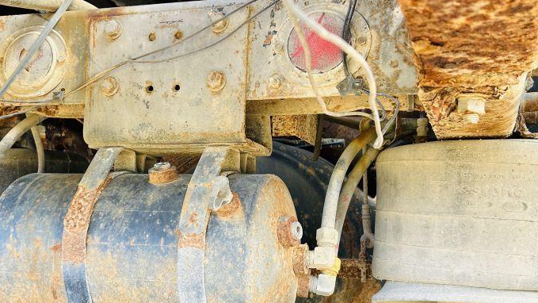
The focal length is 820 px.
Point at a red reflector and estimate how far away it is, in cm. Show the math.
Position in the image: (316, 44)
Edge pixels: (301, 70), (337, 15)
Apparent size = sqrt((337 - 301)^2 + (70 - 15)^2) = 66 px
True size: about 7.6 cm
Distance = focal length * true size / apparent size = 820 * 7.6 / 66 = 94.4 cm
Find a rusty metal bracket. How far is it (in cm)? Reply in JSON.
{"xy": [193, 246], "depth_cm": 93.7}
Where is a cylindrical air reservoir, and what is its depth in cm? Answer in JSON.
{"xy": [144, 256], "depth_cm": 96.2}
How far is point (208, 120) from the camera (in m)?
0.998
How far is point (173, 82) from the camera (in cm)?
101.4
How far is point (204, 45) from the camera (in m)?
1.005
